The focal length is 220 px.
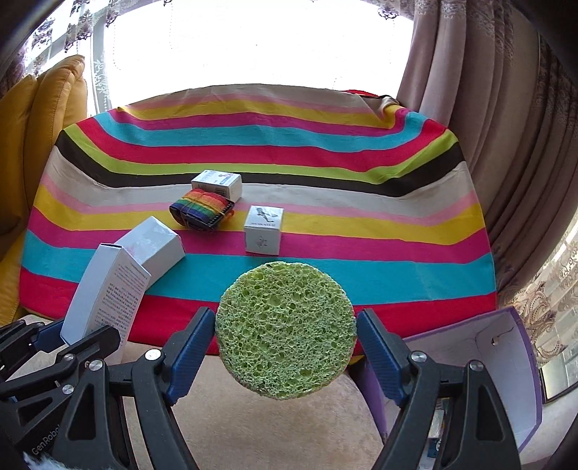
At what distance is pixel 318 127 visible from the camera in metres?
0.497

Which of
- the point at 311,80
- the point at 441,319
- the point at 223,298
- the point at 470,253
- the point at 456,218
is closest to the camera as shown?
the point at 223,298

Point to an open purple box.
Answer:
(506, 362)

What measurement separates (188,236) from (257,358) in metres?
0.220

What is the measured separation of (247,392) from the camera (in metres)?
0.151

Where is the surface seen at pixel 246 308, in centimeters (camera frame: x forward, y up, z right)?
(11.3, -3.1, -2.0)

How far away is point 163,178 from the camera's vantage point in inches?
15.07

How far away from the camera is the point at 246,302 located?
115 mm

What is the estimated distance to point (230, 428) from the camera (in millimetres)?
126

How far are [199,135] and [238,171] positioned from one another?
7.10 inches

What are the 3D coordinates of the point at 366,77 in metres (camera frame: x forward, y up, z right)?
(0.480, 0.511, 0.243)

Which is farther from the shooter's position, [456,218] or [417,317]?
[456,218]

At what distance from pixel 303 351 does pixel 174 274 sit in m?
0.190

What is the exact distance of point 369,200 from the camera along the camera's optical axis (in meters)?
0.370

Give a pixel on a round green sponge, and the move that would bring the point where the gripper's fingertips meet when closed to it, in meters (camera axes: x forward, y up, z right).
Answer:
(285,329), offset (-0.022, -0.004, -0.001)

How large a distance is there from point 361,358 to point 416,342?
2.60 inches

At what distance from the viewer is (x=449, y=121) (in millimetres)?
343

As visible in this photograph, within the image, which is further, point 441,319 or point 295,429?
point 441,319

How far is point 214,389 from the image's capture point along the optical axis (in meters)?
0.150
